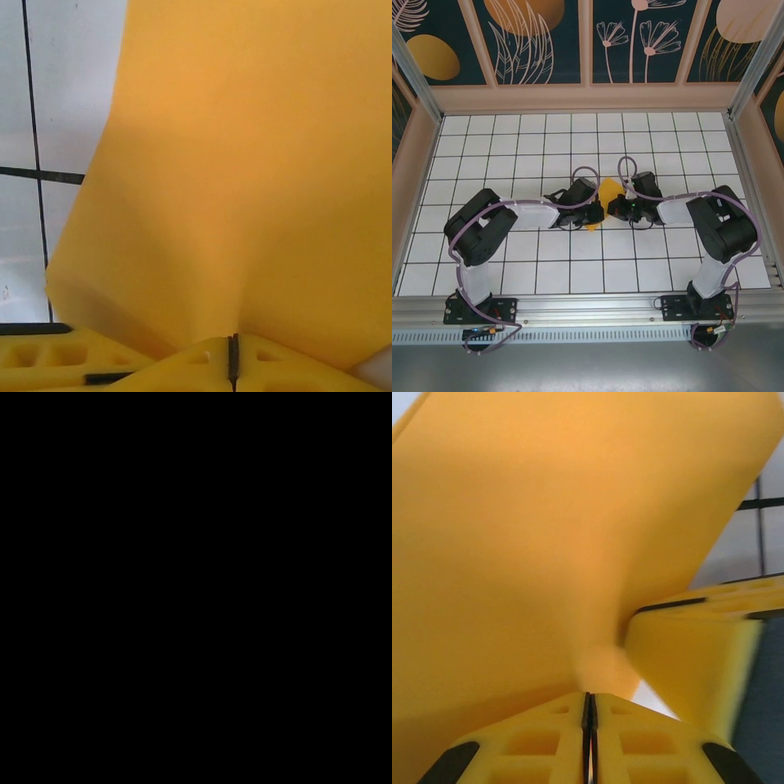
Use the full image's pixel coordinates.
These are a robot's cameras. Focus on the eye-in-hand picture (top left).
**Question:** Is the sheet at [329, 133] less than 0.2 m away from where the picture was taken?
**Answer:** Yes

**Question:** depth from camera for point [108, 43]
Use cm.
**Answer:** 12.6

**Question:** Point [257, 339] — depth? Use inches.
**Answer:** 3.3

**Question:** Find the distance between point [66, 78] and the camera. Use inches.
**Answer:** 5.9

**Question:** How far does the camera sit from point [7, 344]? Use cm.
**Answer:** 11.4

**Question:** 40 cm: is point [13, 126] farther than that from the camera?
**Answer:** No

